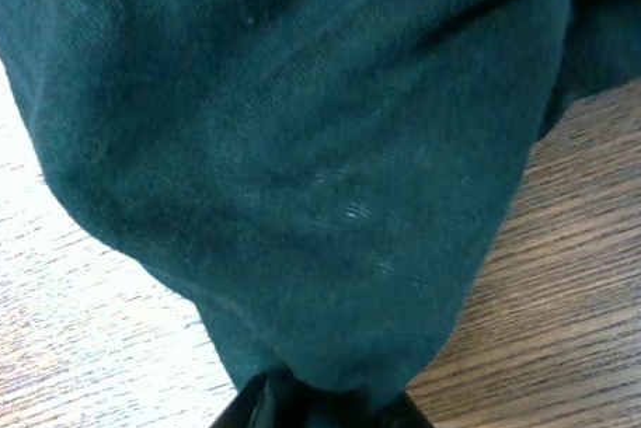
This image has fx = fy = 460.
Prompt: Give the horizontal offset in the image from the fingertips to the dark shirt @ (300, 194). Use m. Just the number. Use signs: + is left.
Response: 0.004

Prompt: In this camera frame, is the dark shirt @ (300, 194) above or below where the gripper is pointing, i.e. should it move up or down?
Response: up

